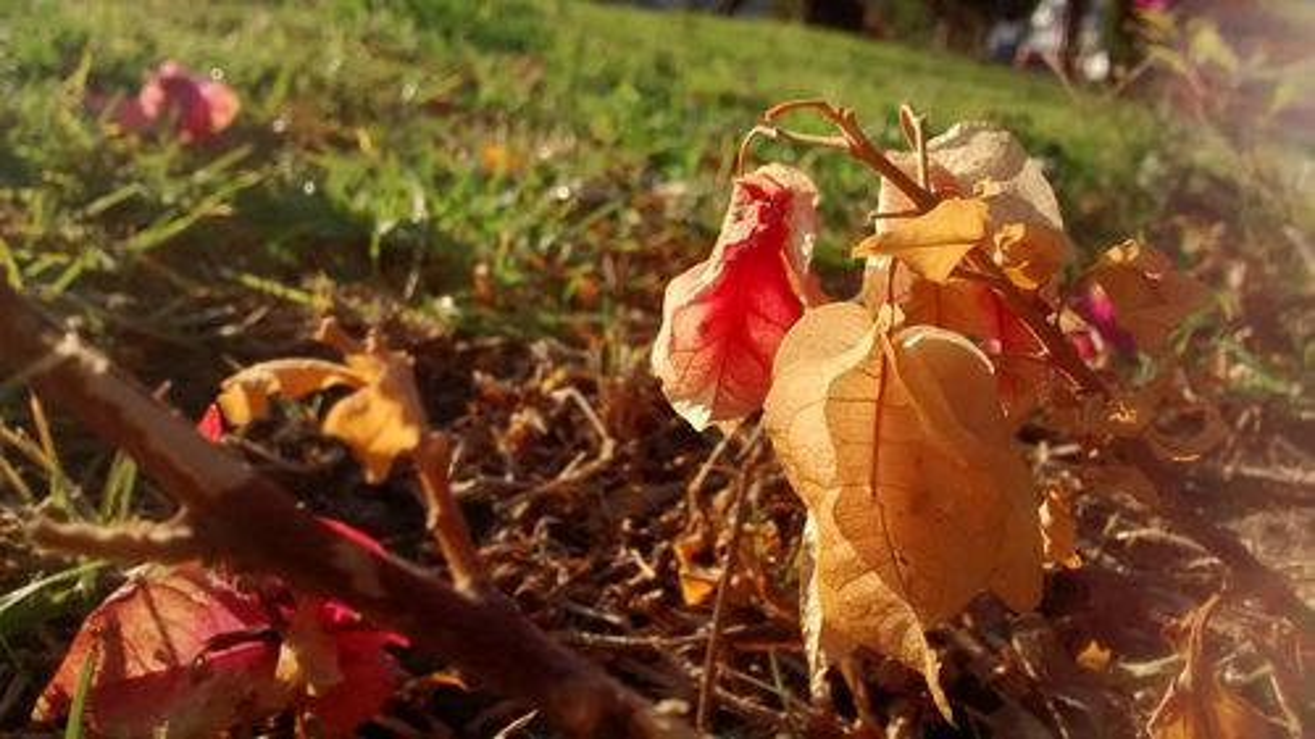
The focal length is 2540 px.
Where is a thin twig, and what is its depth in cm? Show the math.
Position in the image: (724, 590)
Endpoints: (698, 729), (753, 437)
Size in the image = sqrt((753 - 698)^2 + (729 - 437)^2) = 297 px
True size: about 4.1 cm
Distance from the camera = focal length * true size / size in the image = 2540 * 4.1 / 297 = 35.1 cm
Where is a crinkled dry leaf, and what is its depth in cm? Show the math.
Position in the image: (903, 474)
Endpoints: (835, 303), (956, 611)
Size in the image = sqrt((956 - 835)^2 + (611 - 303)^2) = 331 px
True size: about 3.5 cm
Distance from the camera = focal length * true size / size in the image = 2540 * 3.5 / 331 = 26.9 cm
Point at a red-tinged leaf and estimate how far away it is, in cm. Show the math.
Position in the image: (737, 301)
Endpoints: (690, 422), (792, 169)
Size in the image = sqrt((792 - 690)^2 + (422 - 169)^2) = 273 px
True size: about 3.3 cm
Distance from the camera = focal length * true size / size in the image = 2540 * 3.3 / 273 = 30.7 cm
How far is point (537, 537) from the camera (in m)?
0.438
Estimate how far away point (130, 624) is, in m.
0.332
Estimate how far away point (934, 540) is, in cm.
26.9
